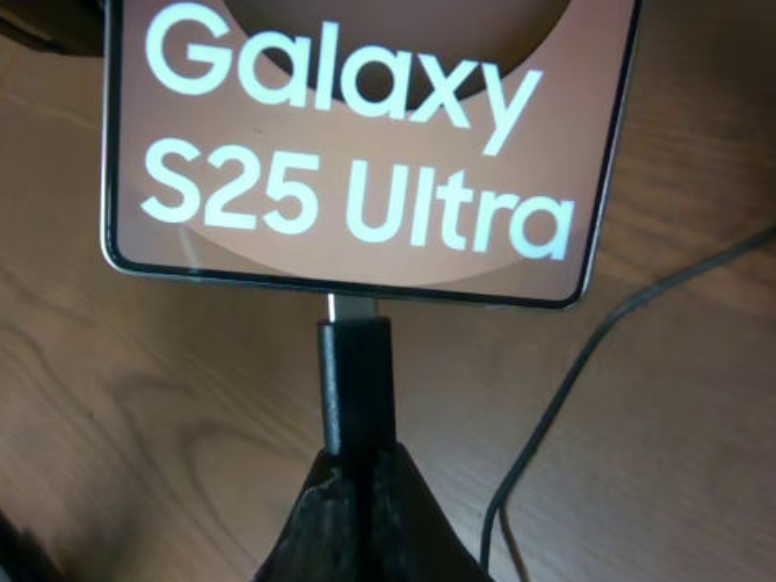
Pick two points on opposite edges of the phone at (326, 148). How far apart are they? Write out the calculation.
Actual span ≈ 7.5 cm
Endpoints: (105, 144), (613, 154)
Span in the image = √((613 - 105)² + (154 - 144)²) = 508 px
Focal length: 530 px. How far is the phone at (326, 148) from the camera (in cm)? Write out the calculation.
Distance from the camera = focal length × actual span / span in the image = 530 × 7.5 / 508 = 7.8 cm
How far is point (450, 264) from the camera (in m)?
0.082
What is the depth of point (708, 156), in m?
0.284
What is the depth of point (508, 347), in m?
0.310
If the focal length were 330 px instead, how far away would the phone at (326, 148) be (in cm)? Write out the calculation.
Distance from the camera = focal length × actual span / span in the image = 330 × 7.5 / 508 = 4.9 cm
